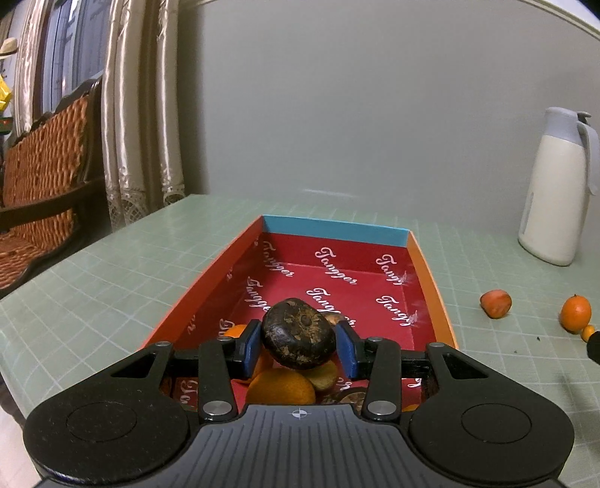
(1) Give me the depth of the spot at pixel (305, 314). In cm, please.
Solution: 13.8
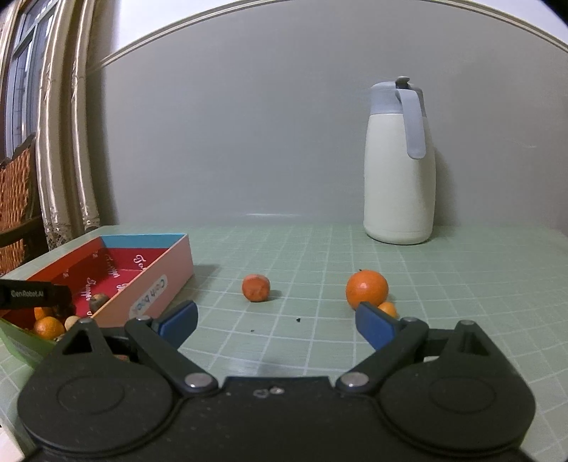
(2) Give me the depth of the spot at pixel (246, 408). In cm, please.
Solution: 4.8
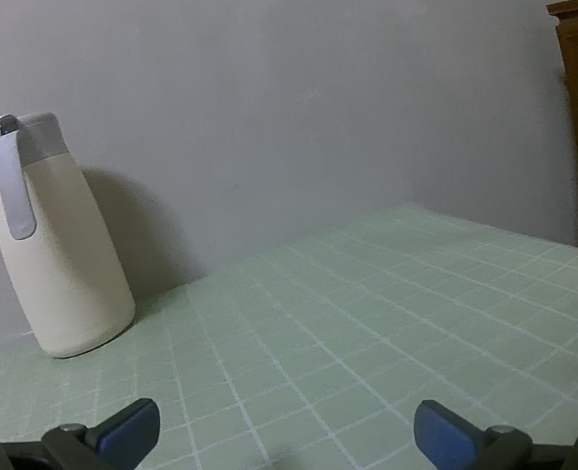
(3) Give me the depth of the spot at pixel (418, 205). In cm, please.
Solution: 66.4
